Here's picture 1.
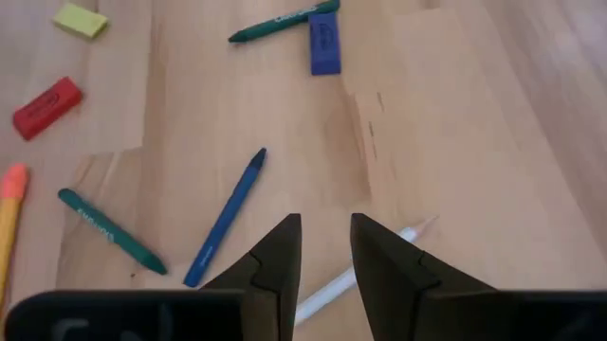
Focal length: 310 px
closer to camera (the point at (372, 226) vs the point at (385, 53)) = point at (372, 226)
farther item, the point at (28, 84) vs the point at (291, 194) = point at (28, 84)
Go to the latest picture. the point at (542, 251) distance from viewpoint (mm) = 160
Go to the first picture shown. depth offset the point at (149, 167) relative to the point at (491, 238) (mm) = 30
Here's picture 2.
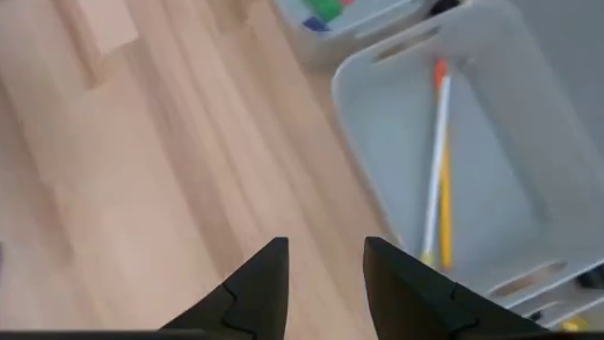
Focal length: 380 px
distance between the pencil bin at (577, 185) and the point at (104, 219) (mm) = 380
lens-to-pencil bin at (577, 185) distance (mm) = 270
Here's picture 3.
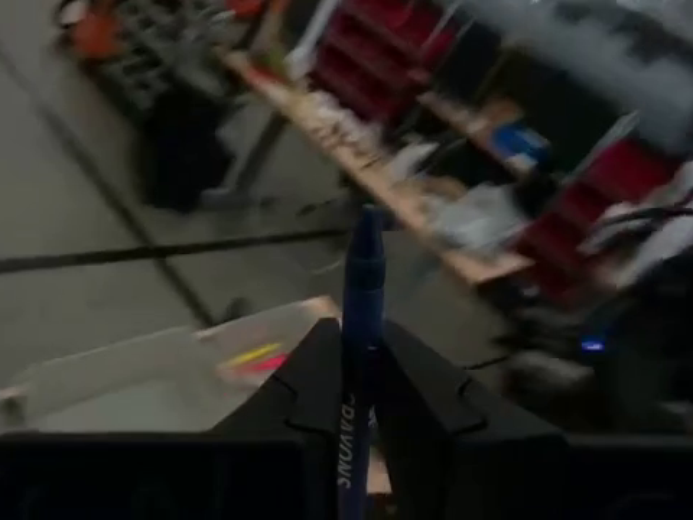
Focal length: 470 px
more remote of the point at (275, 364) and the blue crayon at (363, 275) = point at (275, 364)
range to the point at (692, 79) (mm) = 3631
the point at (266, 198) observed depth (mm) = 3123
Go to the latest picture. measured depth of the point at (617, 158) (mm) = 3621
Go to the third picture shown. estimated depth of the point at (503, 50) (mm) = 4171
